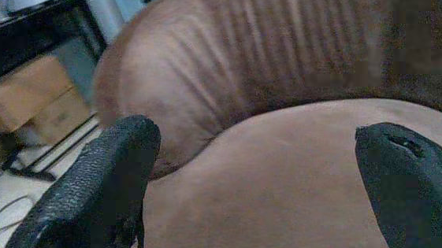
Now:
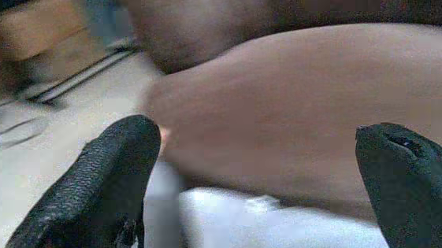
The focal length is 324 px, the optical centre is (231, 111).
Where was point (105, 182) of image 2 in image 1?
on the gripper
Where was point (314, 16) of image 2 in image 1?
[288, 97]
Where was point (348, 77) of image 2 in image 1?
[322, 210]
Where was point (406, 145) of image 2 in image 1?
on the gripper
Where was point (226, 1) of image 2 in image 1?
[196, 102]
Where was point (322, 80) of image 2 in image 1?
[296, 215]
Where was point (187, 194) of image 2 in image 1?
out of view
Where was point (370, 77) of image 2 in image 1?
[344, 210]
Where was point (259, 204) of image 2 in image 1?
out of view
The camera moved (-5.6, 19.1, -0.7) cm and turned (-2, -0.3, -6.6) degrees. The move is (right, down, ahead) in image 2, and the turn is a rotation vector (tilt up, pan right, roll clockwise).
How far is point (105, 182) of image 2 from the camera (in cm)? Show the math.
Same point in image 1: it moves with the camera, so can't triangulate
Estimated depth ≈ 6.5 cm
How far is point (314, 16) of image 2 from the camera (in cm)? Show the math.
Same point in image 1: (288, 97)
Lens distortion: small
With the camera's turn undone = (288, 97) rotated by (2, 0.3, 6.6) degrees = (292, 92)
Disparity in y = 92 − 16 = 76 px
Pixels from centre = 92 − 111 = -19 px
Depth = (focal length × move down − pixels from centre × move ahead) ÷ disparity = (324 × 19.1 − (-19) × (-0.7)) ÷ 76 = (6188.4 − 13.3) ÷ 76 = 6175.1 ÷ 76 = 81.3 cm
